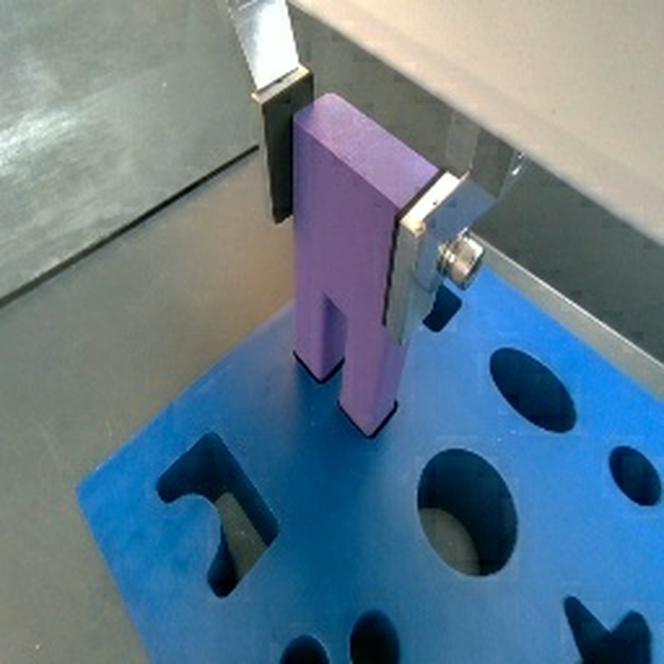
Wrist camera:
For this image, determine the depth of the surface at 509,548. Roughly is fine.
172 mm
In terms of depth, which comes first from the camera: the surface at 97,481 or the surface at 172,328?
the surface at 97,481
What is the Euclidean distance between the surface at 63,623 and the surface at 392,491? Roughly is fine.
163 mm
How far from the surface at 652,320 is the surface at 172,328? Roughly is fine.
335 mm
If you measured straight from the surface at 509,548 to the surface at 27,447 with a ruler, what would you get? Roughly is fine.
262 mm
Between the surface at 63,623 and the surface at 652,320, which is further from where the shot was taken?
the surface at 652,320
